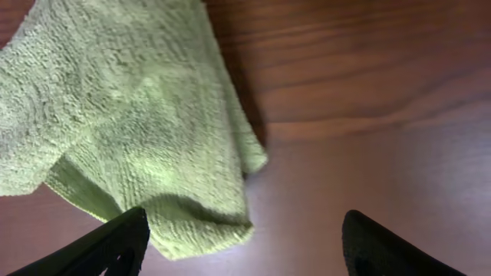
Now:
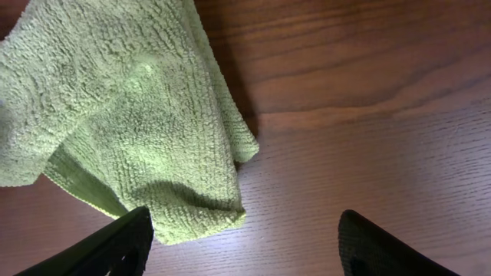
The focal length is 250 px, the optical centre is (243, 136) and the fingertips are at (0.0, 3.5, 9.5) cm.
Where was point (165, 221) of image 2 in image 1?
[170, 236]
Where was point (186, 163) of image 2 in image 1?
[194, 177]
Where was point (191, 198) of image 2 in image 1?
[197, 212]
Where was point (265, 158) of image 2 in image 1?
[273, 168]
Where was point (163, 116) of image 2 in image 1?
[171, 128]
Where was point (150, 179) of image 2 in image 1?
[156, 192]
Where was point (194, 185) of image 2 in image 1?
[201, 199]
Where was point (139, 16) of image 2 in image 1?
[149, 26]
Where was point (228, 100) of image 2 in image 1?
[237, 111]
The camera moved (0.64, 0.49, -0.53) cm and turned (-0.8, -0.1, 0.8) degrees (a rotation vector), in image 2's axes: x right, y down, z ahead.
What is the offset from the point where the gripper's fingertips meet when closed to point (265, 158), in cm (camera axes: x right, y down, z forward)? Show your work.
In image 1: (273, 168)
Lens distortion: small
Without the rotation = (273, 168) rotated by (0.8, 0.1, -0.8) degrees = (274, 164)
Disparity in x = 274 - 265 = 9 px, too small to triangulate
Depth: about 21.4 cm
Right of the camera = (x - centre x) * depth / focal length = (265 - 243) * 21.4 / 250 = 1.9 cm
Down from the camera = (y - centre y) * depth / focal length = (158 - 136) * 21.4 / 250 = 1.9 cm
Offset = (right, down, depth) - fingertips = (1.9, 1.9, 21.4) - (0.0, 3.5, 9.5) = (1.9, -1.6, 11.9) cm
If I closed now, would that point be between the fingertips? no
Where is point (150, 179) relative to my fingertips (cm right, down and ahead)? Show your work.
In image 1: (156, 192)
Lens distortion: small, but there's too little parallax to triangulate reliably
Depth: about 16.9 cm
Right of the camera = (x - centre x) * depth / focal length = (150 - 243) * 16.9 / 250 = -6.3 cm
Down from the camera = (y - centre y) * depth / focal length = (179 - 136) * 16.9 / 250 = 2.9 cm
Offset = (right, down, depth) - fingertips = (-6.3, 2.9, 16.9) - (0.0, 3.5, 9.5) = (-6.3, -0.6, 7.4) cm
If I closed now, would that point be between the fingertips? no
